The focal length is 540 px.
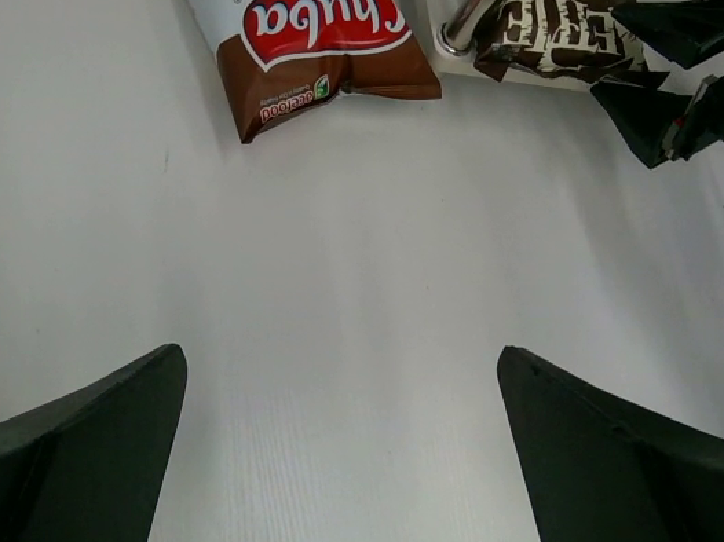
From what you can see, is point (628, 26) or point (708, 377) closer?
point (628, 26)

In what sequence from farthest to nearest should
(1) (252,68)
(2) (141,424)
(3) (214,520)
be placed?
1. (1) (252,68)
2. (3) (214,520)
3. (2) (141,424)

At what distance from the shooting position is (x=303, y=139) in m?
0.430

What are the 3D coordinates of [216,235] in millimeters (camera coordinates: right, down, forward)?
(-103, -25, 381)

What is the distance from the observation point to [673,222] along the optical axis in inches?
22.15

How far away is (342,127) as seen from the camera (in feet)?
1.465

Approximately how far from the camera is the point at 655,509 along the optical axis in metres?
0.075

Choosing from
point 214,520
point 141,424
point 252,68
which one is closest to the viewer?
point 141,424

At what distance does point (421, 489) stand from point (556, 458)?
11.63 inches

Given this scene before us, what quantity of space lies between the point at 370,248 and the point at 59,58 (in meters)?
0.261

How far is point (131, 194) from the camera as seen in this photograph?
368 mm

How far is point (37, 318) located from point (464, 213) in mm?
330

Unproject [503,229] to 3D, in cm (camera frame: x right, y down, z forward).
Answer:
(12.4, -3.7, 47.7)

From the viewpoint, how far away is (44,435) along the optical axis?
0.268 feet

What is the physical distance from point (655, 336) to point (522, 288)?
0.503ft

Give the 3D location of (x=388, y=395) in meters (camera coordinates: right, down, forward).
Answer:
(0.020, 0.092, 0.392)

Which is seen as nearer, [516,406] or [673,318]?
[516,406]

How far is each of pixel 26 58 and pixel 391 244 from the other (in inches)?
11.49

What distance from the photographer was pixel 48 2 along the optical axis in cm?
38.7

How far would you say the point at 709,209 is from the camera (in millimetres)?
590

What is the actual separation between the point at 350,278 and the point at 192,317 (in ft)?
0.393

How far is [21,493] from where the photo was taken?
72mm

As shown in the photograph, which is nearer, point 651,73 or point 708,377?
point 651,73
